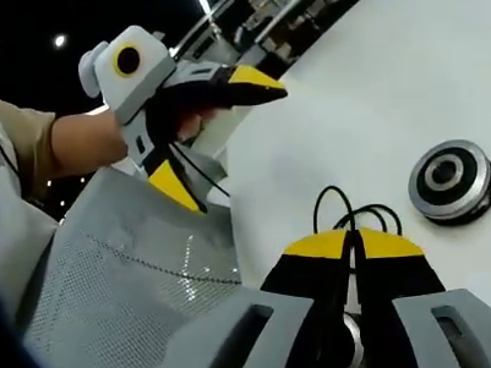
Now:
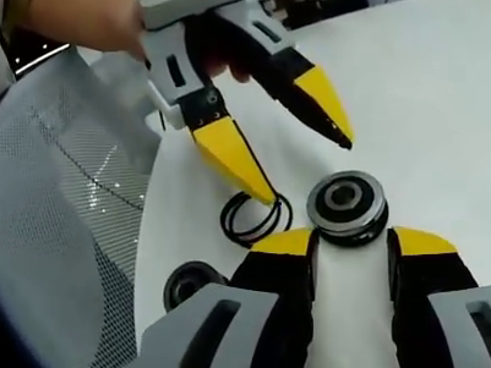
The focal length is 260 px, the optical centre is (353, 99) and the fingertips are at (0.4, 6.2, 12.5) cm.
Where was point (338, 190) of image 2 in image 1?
[437, 168]
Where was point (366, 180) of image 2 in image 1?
[463, 147]
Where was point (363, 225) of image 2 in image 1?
[472, 193]
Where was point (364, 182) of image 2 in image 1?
[461, 150]
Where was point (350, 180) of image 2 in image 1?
[446, 153]
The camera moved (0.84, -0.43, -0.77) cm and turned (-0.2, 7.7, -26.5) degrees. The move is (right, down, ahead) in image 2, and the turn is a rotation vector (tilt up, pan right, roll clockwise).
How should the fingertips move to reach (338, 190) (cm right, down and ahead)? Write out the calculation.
Match in image 1: (437, 168)
Lens distortion: too large to triangulate
Depth: about 13.3 cm
Right of the camera = (x - centre x) * depth / focal length = (338 - 353) * 13.3 / 260 = -0.8 cm
Down from the camera = (y - centre y) * depth / focal length = (190 - 99) * 13.3 / 260 = 4.7 cm
From the fingertips = (right, down, depth) - fingertips = (-0.8, 4.7, 13.3) - (0.4, 6.2, 12.5) = (-1.2, -1.5, 0.8) cm
Would closing now pinch that exact spot? maybe
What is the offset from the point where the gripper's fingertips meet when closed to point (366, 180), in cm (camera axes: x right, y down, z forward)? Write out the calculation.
Match in image 1: (463, 147)
Lens distortion: too large to triangulate
Depth: about 13.4 cm
Right of the camera = (x - centre x) * depth / focal length = (366 - 353) * 13.4 / 260 = 0.7 cm
Down from the camera = (y - centre y) * depth / focal length = (180 - 99) * 13.4 / 260 = 4.2 cm
From the fingertips = (right, down, depth) - fingertips = (0.7, 4.2, 13.4) - (0.4, 6.2, 12.5) = (0.3, -2.0, 0.9) cm
Would closing now pinch that exact spot? no
